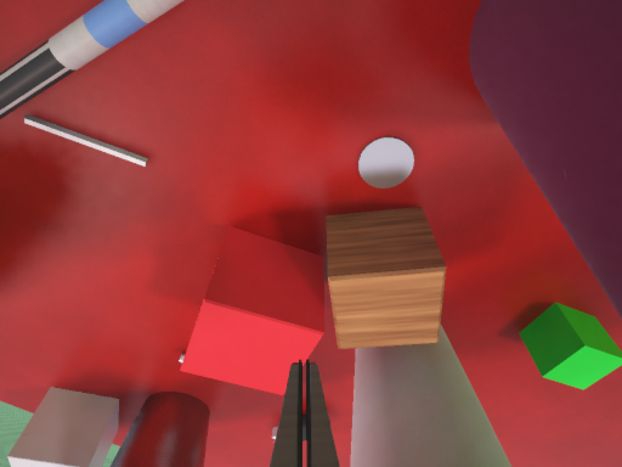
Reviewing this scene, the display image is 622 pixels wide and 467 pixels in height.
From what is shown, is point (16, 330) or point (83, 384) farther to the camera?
point (83, 384)

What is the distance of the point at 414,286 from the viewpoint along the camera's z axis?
5.34 inches

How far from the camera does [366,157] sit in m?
0.149

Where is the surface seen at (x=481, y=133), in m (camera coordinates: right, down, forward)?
(0.065, -0.038, 0.144)

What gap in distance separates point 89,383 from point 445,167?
10.08 inches

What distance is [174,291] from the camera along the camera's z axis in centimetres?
19.8

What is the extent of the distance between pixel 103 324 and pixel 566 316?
9.73 inches

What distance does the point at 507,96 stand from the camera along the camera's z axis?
9.1 cm

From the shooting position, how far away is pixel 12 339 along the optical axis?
0.224 metres

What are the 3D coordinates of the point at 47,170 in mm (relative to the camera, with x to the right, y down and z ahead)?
(-109, -26, 157)

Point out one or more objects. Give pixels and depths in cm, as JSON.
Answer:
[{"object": "cube", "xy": [258, 313], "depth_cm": 13.9}, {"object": "cup", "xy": [418, 410], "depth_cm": 15.2}, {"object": "block", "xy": [384, 279], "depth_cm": 13.4}, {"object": "coin", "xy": [385, 162], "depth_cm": 15.0}, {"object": "pen", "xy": [75, 48], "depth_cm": 11.9}]

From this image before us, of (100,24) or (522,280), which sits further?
(522,280)

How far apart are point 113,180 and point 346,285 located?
0.107m

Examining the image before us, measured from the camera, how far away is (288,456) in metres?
0.082

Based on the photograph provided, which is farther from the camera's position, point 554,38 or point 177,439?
point 177,439

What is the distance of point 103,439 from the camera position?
24.6 cm

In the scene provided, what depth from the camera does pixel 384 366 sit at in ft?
0.578

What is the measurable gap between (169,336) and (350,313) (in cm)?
12.6
